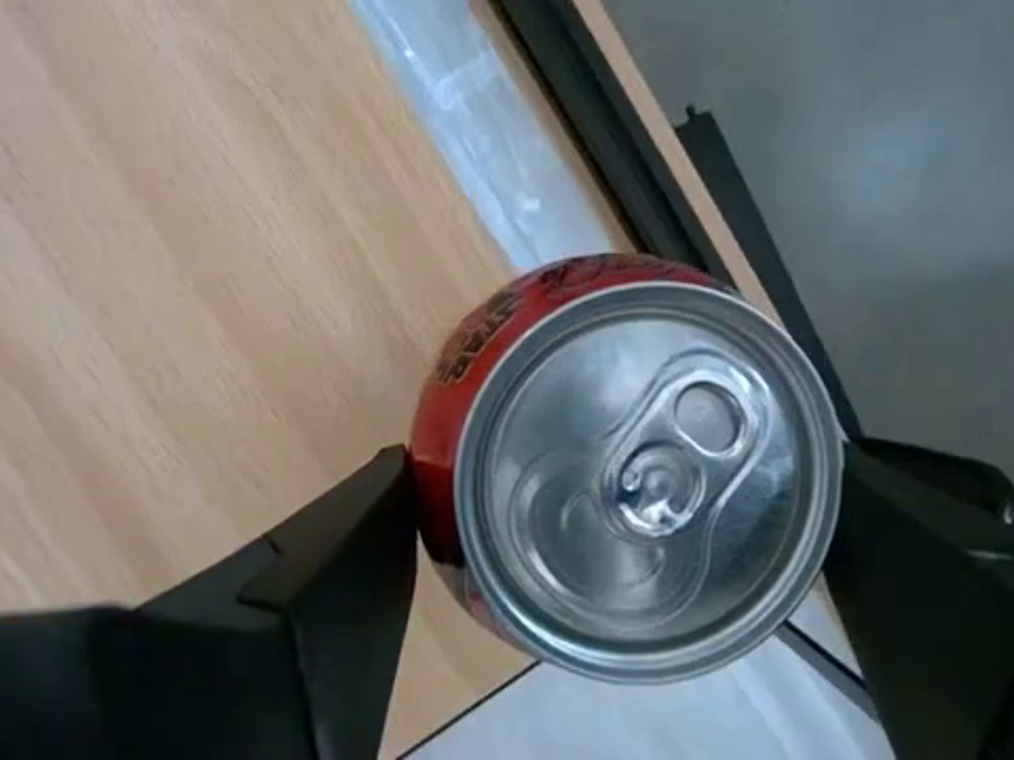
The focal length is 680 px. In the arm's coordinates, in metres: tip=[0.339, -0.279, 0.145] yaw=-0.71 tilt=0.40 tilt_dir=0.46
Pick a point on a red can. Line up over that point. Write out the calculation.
Red can: pixel (632, 497)
Where the gripper would land: (620, 493)
Error right in the image ≈ -0.002 m
Error up in the image ≈ 0.002 m
Image right, in the arm's axes = (cos(yaw), sin(yaw)) = (cos(-0.71), sin(-0.71)) = (0.758, -0.652)
Image up, in the arm's axes = (-sin(yaw), cos(yaw)) = (0.652, 0.758)
Move = error right × image right + error up × image up = -0.002 × (0.758, -0.652) + 0.002 × (0.652, 0.758) = (0.000, 0.003) m
Target = tip + move = (0.339, -0.279) + (0.000, 0.003) = (0.339, -0.276) m
Length of the move = √(0.000² + 0.003²) = 0.003 m
Already lined up (within 0.02 m)? 0.003 < 0.02, so yes
